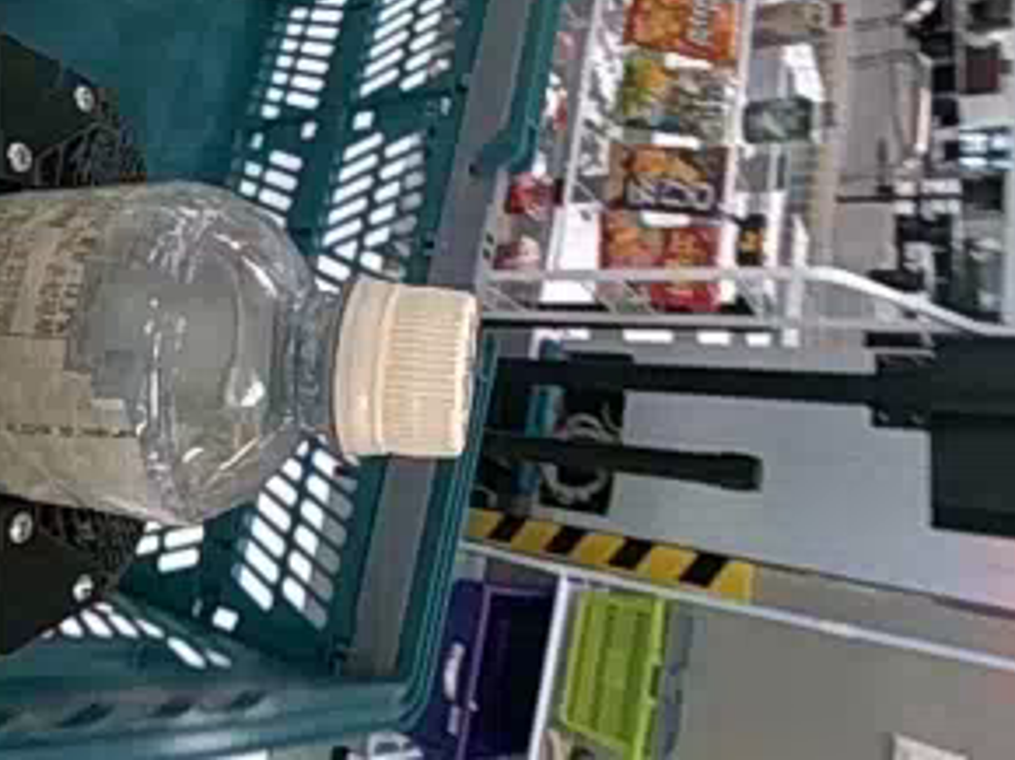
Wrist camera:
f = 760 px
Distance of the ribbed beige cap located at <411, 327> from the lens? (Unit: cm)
It's roughly 13.9 cm from the lens.
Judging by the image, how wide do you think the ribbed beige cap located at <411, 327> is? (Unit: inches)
Looks like 1.0 in.
